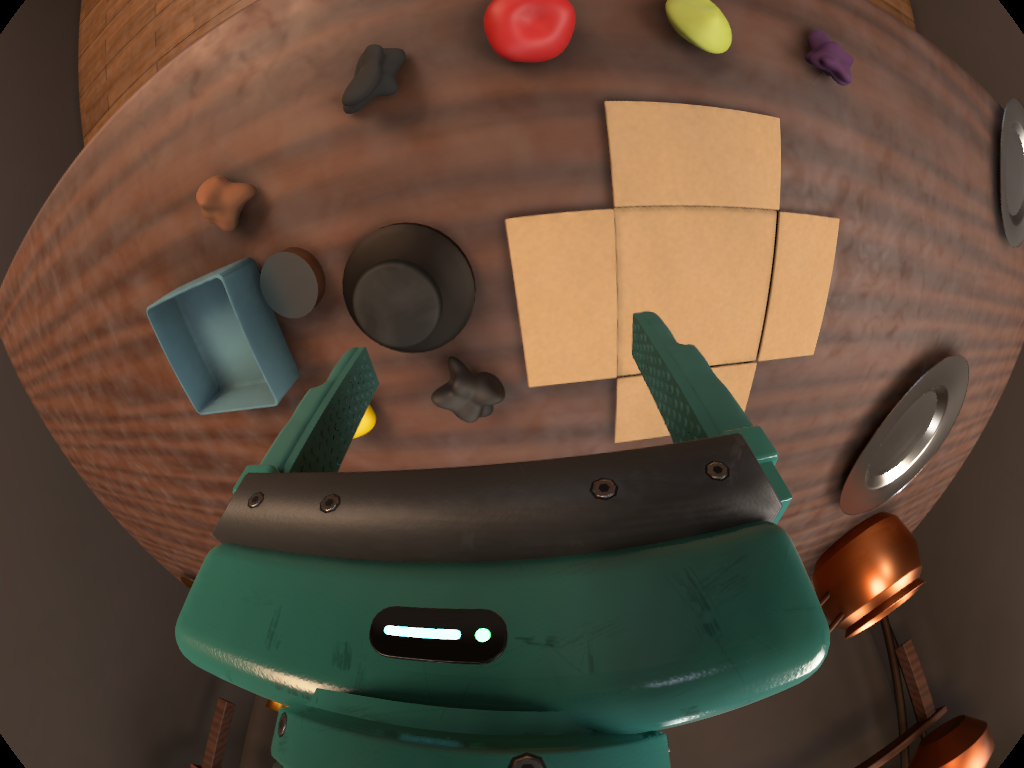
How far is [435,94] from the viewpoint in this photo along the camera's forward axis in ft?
0.662

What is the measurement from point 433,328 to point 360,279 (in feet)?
0.210

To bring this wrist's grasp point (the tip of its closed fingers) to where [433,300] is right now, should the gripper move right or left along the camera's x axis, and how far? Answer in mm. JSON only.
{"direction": "left", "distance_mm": 48}

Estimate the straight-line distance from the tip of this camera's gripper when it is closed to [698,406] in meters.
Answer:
0.085

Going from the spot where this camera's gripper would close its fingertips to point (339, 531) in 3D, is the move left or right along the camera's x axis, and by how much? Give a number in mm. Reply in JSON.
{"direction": "left", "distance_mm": 24}

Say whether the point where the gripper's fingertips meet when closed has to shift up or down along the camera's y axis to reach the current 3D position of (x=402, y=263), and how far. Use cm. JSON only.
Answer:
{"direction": "up", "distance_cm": 6.7}

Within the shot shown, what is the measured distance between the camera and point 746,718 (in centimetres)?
104.1

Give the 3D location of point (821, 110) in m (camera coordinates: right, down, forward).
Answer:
(0.265, -0.234, 0.178)

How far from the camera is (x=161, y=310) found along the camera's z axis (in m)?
0.252

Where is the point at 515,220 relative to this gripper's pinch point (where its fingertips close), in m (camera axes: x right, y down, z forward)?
(0.008, -0.103, 0.098)

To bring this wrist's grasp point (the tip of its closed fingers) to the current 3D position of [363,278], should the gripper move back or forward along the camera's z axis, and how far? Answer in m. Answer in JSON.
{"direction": "forward", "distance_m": 0.089}

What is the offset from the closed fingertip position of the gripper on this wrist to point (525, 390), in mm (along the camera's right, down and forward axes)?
(18, 20, 190)

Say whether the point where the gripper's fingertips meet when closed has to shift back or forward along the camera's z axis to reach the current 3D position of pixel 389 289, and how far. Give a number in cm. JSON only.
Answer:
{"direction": "forward", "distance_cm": 9.3}

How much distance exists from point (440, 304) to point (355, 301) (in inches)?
2.50

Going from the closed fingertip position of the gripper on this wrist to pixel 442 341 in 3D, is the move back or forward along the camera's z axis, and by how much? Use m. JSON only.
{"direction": "forward", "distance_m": 0.149}

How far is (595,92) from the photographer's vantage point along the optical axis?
200 mm

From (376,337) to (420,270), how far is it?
0.207 ft

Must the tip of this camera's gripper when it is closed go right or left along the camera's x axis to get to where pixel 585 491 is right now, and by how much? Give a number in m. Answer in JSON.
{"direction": "right", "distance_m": 0.018}

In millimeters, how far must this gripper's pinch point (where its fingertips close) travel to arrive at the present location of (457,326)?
149

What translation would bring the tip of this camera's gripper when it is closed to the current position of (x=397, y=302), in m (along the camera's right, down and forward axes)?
(-0.075, -0.043, 0.099)
